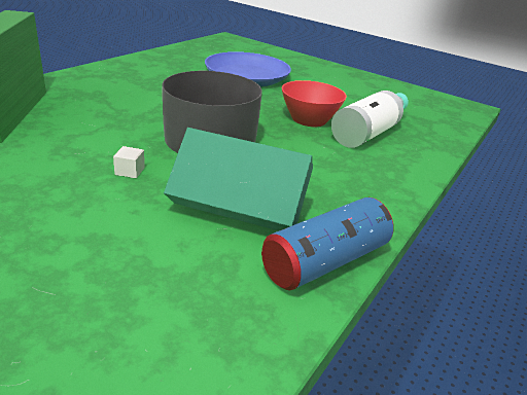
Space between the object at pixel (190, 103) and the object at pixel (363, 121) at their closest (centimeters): 11
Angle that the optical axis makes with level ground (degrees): 32
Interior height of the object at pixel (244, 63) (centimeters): 2
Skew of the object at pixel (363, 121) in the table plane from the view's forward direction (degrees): 36
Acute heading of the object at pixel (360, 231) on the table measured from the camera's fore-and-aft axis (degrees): 49
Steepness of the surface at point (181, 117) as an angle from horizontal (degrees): 89
